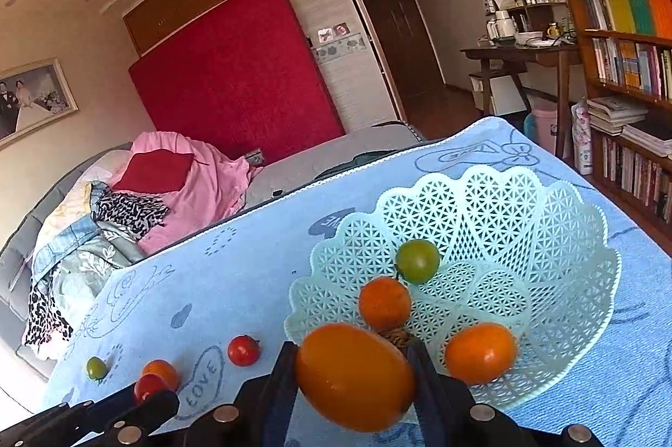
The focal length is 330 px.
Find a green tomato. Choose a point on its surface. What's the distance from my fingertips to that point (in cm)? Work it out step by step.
Where the fingertips would meet: pixel (353, 360), depth ≈ 12.9 cm
Green tomato: pixel (416, 262), depth ≈ 24.8 cm
Ahead = object depth - fingertip depth = 24.8 - 12.9 = 11.9 cm
Right of the fingertips ≈ 4.8 cm
Down from the fingertips ≈ -4.2 cm
Distance = √(ahead² + right² + down²) = √(11.9² + 4.8² + (-4.2)²) = 13.5 cm
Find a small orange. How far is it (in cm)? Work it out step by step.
Pixel: (383, 300)
Edge pixels: (358, 310), (410, 297)
Apparent size = √((410 - 358)² + (310 - 297)²) = 54 px
True size ≈ 3.7 cm
Depth = focal length × true size / apparent size = 330 × 3.7 / 54 = 22.6 cm
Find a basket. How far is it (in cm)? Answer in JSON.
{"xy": [527, 259], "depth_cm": 22.5}
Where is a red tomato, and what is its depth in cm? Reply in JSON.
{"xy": [242, 351], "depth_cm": 25.8}
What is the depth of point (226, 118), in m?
2.787
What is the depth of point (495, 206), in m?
0.253
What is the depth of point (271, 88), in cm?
264.9
